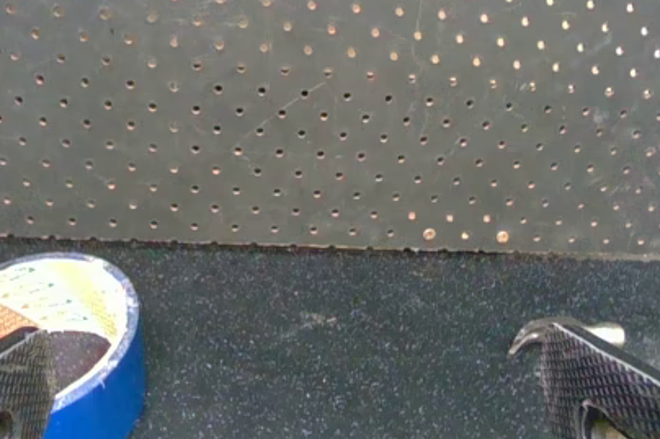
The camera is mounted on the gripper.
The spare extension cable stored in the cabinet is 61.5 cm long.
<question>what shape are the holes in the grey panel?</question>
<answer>small and round</answer>
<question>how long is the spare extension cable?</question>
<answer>61.5 cm</answer>
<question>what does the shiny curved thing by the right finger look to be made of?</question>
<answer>metal, by the look of it</answer>
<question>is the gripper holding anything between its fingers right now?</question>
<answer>No, the fingers are wide apart with nothing held between them.</answer>
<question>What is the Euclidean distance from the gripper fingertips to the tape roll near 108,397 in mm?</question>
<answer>151 millimetres</answer>
